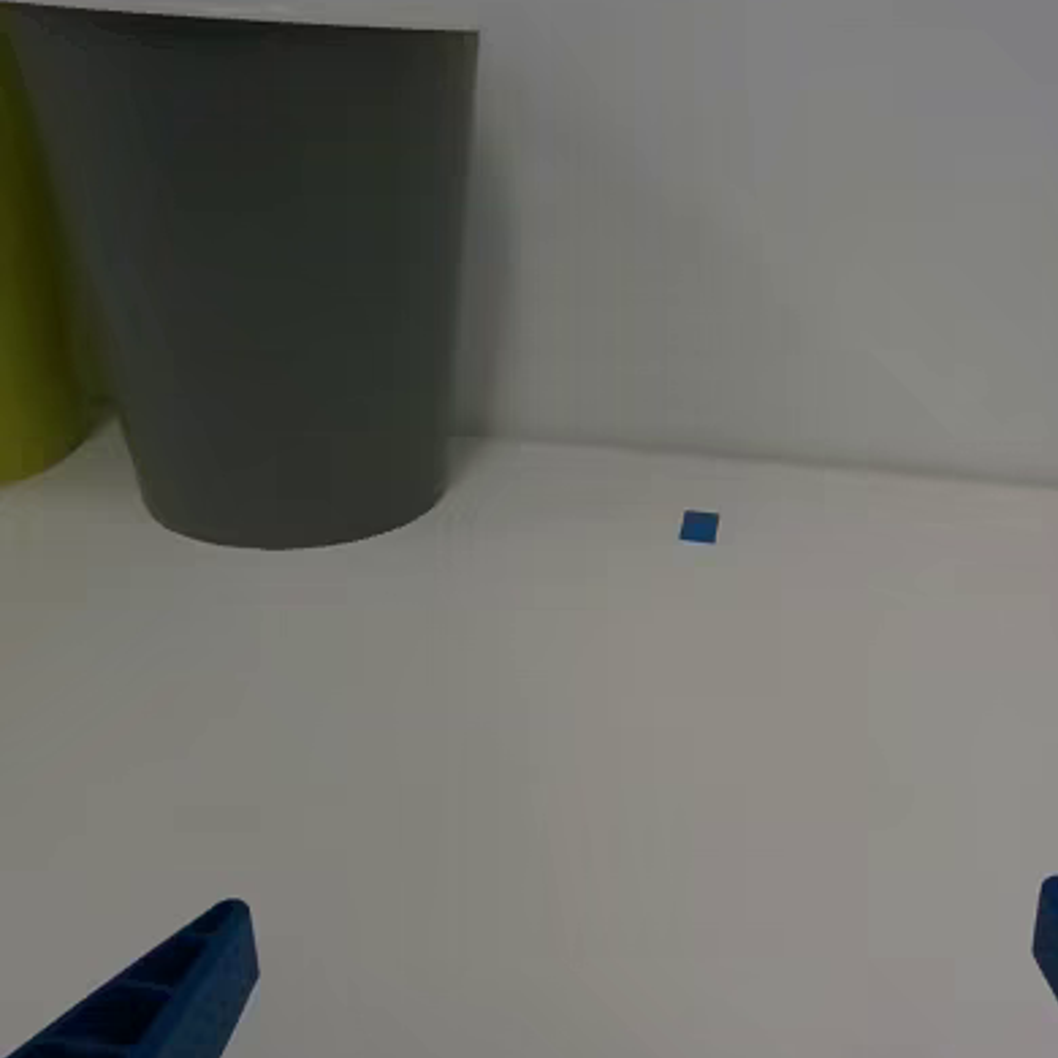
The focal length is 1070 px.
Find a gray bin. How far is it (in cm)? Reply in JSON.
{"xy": [272, 269], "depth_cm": 44.4}
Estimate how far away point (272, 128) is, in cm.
41.1
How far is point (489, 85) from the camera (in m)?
0.568
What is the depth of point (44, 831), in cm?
33.4
